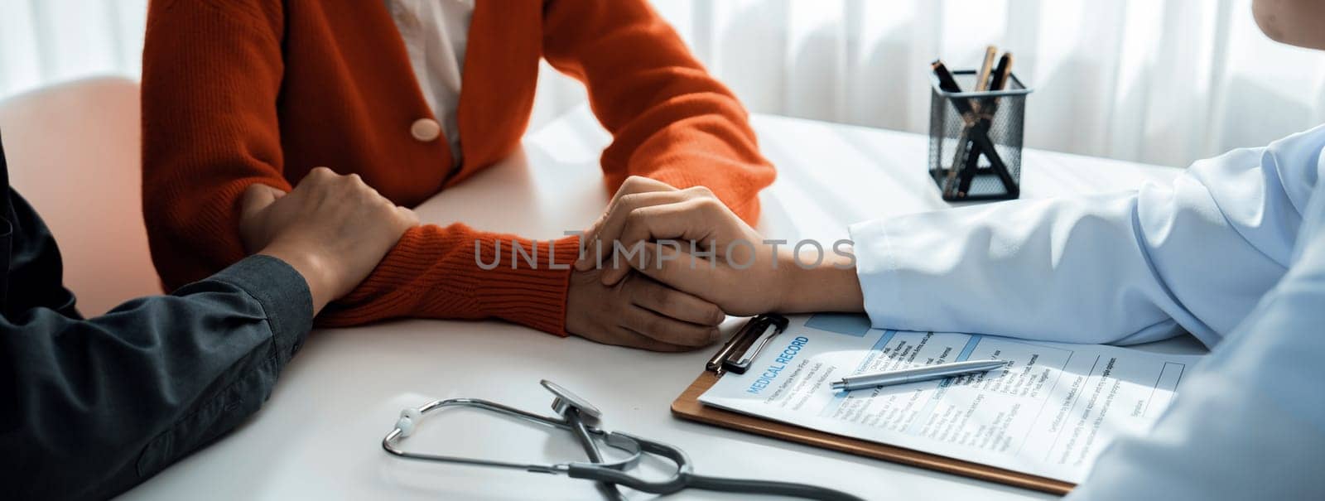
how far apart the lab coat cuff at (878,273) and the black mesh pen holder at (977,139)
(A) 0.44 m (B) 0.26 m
B
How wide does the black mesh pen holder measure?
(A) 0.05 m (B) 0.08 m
B
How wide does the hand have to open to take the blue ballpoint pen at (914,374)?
0.01 m
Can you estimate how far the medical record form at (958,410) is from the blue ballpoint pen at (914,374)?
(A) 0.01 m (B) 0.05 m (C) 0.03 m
B
